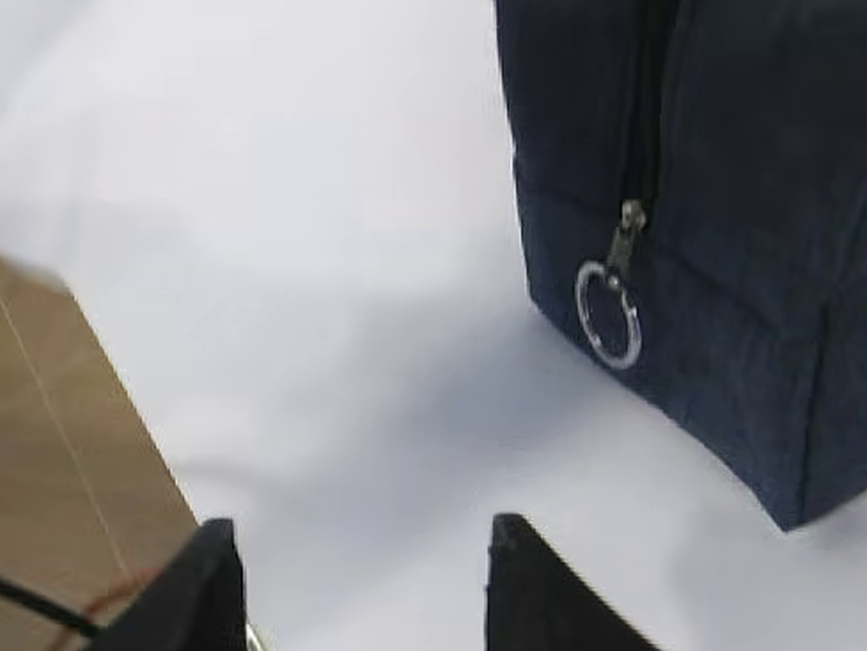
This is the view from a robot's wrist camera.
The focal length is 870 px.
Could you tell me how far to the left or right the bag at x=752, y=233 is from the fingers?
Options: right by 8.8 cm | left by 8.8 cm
right by 8.8 cm
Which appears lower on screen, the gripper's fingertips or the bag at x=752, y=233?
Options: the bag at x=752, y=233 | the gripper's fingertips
the gripper's fingertips
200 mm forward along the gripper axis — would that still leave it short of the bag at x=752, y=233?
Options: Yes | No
No
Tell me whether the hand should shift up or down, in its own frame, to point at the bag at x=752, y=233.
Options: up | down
up
